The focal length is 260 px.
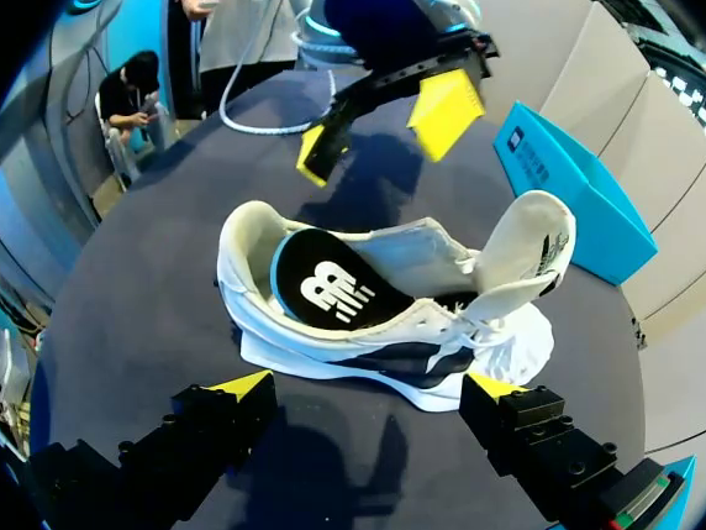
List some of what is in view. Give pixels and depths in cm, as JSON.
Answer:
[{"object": "tongue", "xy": [523, 243], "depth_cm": 11.9}]

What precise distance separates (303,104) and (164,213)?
0.381 meters

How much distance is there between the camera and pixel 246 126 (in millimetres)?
403

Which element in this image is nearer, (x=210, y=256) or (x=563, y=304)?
(x=210, y=256)

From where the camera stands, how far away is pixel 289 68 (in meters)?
0.773

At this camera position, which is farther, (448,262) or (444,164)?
(444,164)

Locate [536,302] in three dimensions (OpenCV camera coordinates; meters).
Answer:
(0.237, 0.045, 0.274)

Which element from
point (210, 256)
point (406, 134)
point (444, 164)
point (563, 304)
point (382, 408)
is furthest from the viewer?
point (406, 134)

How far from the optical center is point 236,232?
0.119 metres

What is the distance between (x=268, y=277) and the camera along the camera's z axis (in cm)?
15.1

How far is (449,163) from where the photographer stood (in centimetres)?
42.4

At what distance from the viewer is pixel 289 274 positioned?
14.3cm

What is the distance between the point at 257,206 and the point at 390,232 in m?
0.082

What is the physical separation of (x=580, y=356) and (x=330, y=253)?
35.5cm

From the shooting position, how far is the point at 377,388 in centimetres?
19.5

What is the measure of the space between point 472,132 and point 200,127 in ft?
2.053

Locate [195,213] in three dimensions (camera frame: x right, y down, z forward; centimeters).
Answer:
(-19.2, -6.6, 27.2)

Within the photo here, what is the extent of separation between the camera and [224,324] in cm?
20.6
